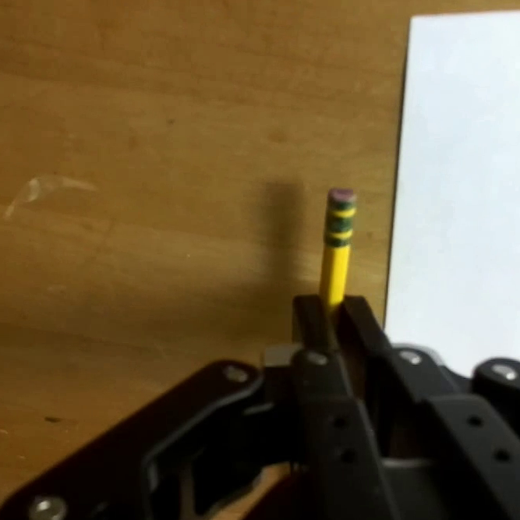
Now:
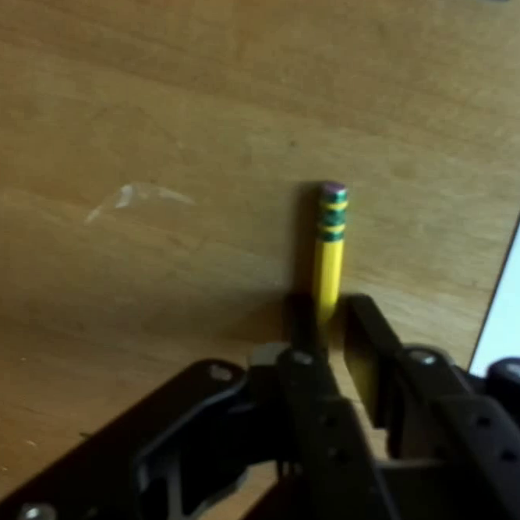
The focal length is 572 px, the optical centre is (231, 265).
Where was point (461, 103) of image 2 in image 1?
[315, 63]
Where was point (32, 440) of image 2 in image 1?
[4, 428]
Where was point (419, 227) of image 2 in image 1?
[304, 187]
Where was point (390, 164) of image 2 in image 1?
[264, 130]
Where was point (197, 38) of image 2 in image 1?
[63, 34]
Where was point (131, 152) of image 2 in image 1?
[29, 148]
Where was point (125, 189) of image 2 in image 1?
[32, 182]
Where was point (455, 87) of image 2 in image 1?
[306, 49]
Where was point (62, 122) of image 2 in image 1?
out of view
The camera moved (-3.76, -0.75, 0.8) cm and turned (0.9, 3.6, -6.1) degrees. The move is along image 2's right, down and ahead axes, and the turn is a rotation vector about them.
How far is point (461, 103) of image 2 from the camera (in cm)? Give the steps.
Match in image 1: (315, 63)
Lens distortion: small
With the camera's turn undone = (315, 63) rotated by (-0.9, -3.6, 6.1) degrees = (298, 83)
Parallax in x = 298 - 461 = -163 px
Pixels from centre = 298 - 231 = 67 px
Depth = (focal length * move right - pixels from centre * move ahead) / parallax = (572 * (-3.76) - 67 * 0.8) / (-163) = (-2150.72 - 53.6) / (-163) = -2204.32 / (-163) = 13.5 cm
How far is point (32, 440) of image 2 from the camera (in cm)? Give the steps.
Match in image 1: (4, 428)
Lens distortion: small
With the camera's turn undone = (4, 428) rotated by (-0.9, -3.6, 6.1) degrees = (-57, 415)
Parallax in x = -57 - 32 = -89 px
Pixels from centre = -57 - 231 = -288 px
Depth = (focal length * move right - pixels from centre * move ahead) / parallax = (572 * (-3.76) - (-288) * 0.8) / (-89) = (-2150.72 - (-230.4)) / (-89) = -1920.32 / (-89) = 21.6 cm
